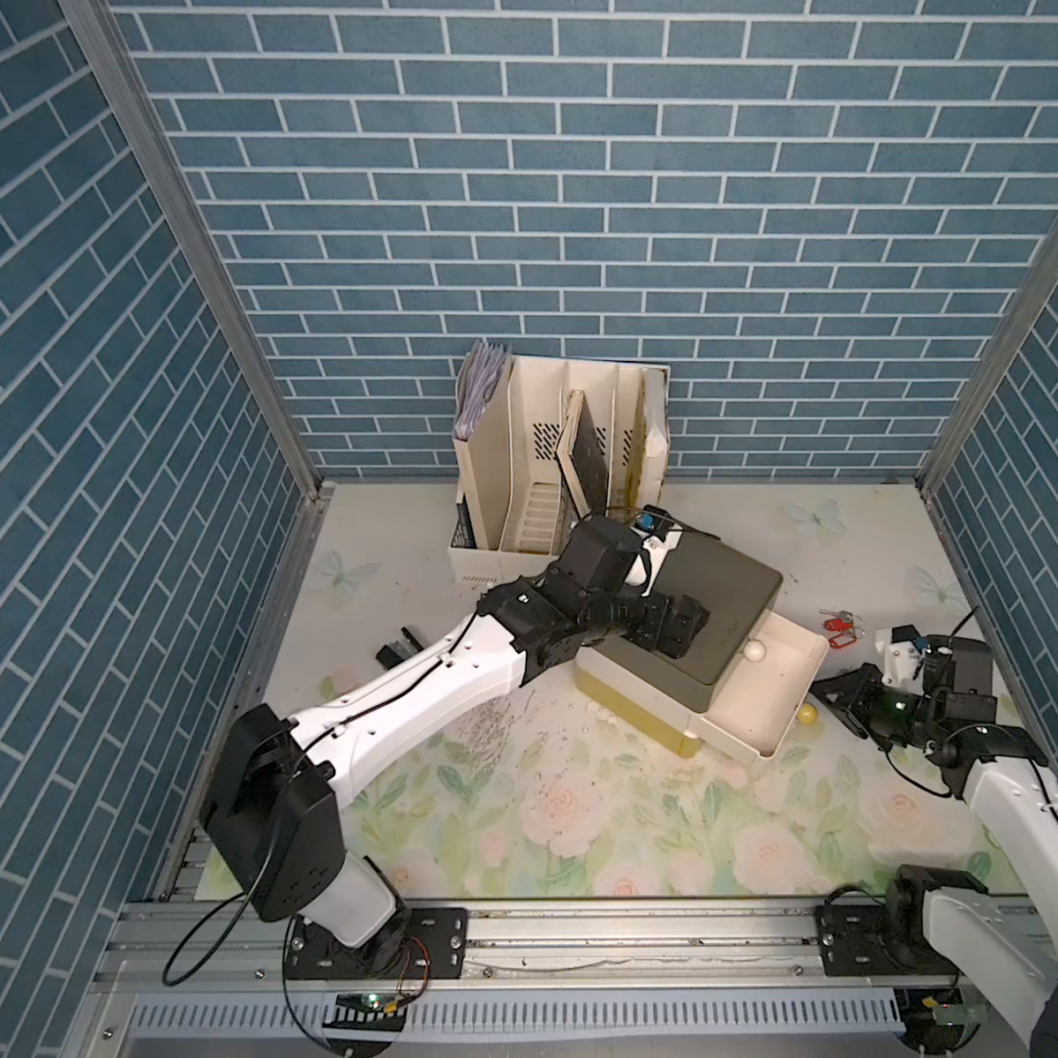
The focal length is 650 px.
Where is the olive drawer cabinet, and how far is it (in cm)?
(667, 698), 79.8 cm
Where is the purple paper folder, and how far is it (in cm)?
(472, 401), 90.8 cm
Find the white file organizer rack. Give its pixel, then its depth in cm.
(557, 446), 99.2 cm
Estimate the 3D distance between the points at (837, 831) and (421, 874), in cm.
53.1
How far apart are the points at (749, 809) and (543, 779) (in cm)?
27.7
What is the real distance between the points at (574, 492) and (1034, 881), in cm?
74.6
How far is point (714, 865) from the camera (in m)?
0.813
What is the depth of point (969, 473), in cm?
115.7
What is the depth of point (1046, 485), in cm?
95.5
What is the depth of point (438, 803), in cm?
85.9
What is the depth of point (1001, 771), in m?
0.564
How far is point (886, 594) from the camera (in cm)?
108.2
